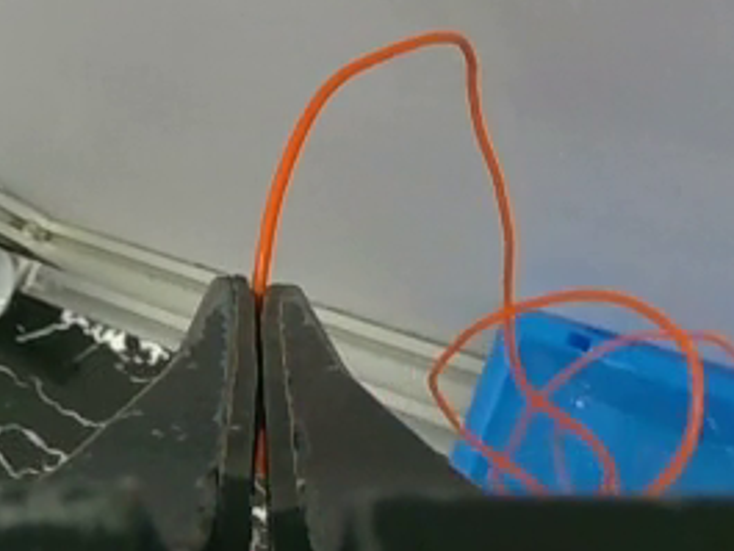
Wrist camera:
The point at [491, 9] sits 23 centimeters from the camera.
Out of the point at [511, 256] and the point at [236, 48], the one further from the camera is the point at [511, 256].
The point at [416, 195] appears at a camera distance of 39 centimeters.
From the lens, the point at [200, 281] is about 73 centimeters away.
